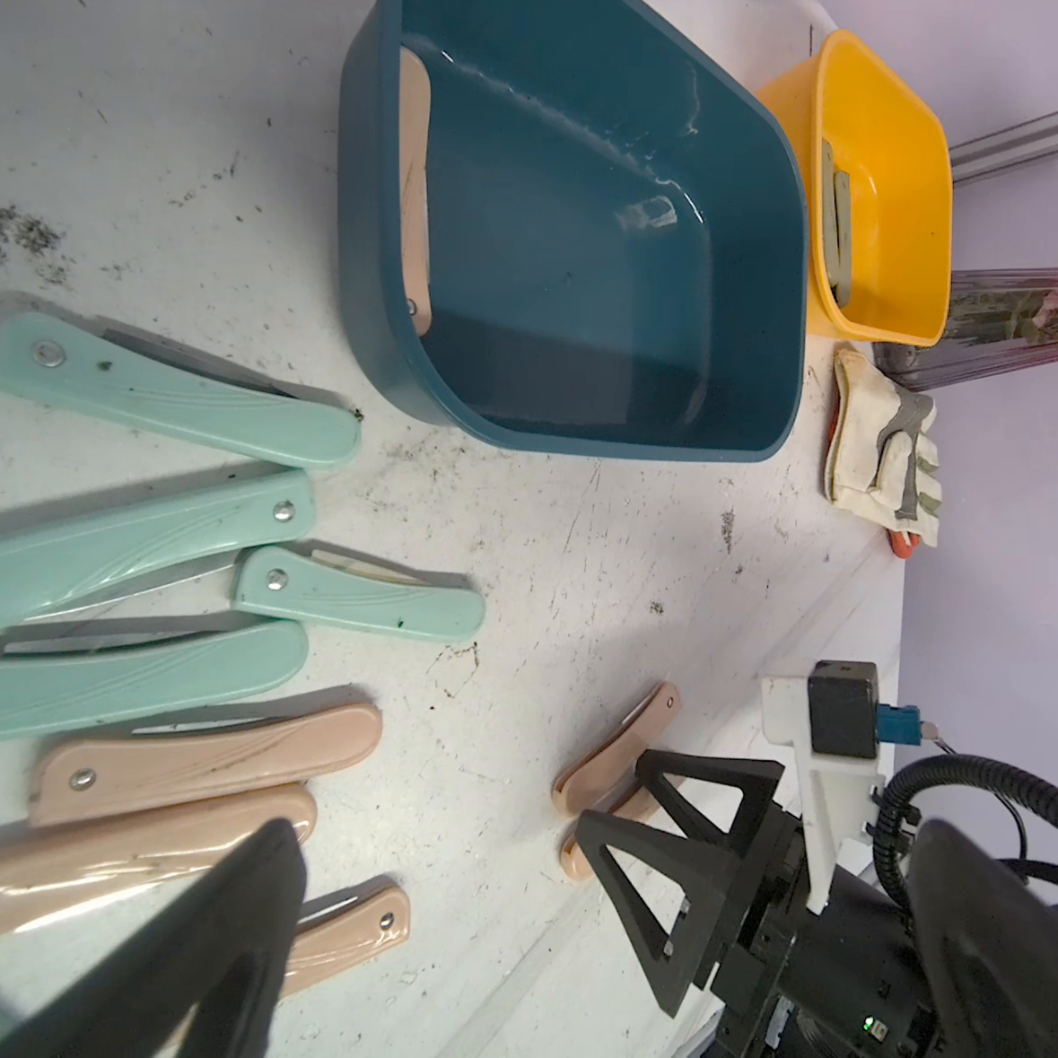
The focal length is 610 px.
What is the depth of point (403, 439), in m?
0.245
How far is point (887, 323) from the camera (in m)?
0.515
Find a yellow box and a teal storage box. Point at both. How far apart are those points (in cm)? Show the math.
Yellow box: pixel (840, 99), depth ≈ 41.6 cm
Teal storage box: pixel (613, 180), depth ≈ 31.8 cm
Offset across the image ≈ 18.8 cm
Depth offset = 41.6 - 31.8 = 9.8 cm
Distance = √(offset across the image² + depth offset²) = √(18.8² + 9.8²) = 21.2 cm
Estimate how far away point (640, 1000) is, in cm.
37.0
